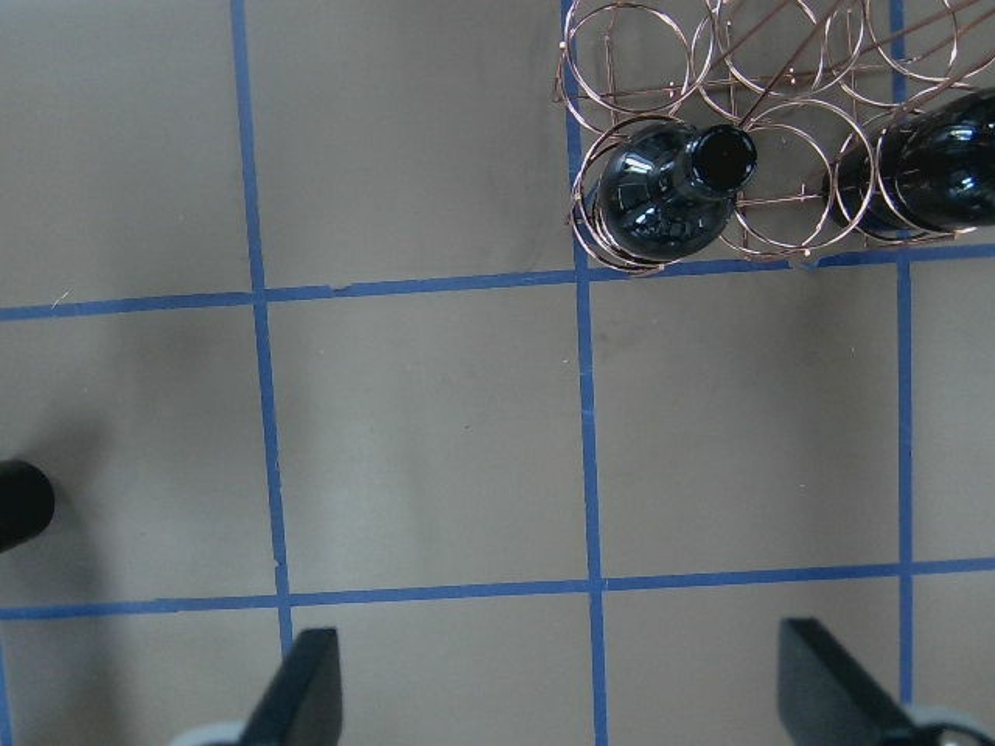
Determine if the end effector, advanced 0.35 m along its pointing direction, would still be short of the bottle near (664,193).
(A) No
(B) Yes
A

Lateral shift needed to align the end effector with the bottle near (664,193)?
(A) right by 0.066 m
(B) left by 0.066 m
A

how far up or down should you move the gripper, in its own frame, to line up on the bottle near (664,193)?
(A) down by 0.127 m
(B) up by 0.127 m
B

